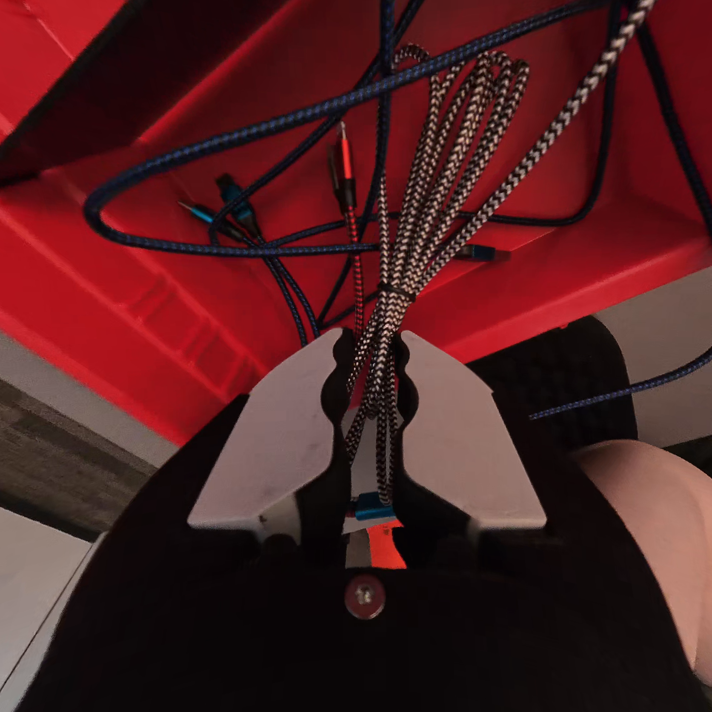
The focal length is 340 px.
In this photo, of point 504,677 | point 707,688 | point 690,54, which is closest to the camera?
point 504,677

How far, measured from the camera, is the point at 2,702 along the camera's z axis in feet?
5.055

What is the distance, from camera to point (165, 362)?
0.131 m

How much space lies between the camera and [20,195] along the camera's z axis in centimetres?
10.8

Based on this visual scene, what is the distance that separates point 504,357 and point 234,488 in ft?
0.578

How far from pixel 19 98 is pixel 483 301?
185 millimetres

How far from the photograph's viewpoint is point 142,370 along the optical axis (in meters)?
0.123

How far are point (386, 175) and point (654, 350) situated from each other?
0.204 meters

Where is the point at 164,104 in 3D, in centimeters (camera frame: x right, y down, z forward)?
(-7.2, -9.6, 13.6)

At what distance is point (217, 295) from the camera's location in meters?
0.162

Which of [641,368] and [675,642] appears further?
[641,368]

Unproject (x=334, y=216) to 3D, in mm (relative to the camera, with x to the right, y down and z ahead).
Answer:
(-10, -70, 173)

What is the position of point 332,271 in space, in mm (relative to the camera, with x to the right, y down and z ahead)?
(-12, -47, 190)

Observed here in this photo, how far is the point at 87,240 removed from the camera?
12.1cm

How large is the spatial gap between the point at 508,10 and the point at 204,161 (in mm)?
135

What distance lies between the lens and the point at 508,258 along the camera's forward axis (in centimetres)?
17.1

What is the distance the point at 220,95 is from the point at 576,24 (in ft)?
0.456

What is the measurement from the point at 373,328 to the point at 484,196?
9.2 cm

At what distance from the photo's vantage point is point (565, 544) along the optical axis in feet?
0.190

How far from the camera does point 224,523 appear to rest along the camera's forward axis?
0.065 metres

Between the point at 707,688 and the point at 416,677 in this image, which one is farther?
the point at 707,688

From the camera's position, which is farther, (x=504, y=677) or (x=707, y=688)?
(x=707, y=688)

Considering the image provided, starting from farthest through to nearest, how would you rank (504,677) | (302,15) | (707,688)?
(707,688) > (302,15) > (504,677)
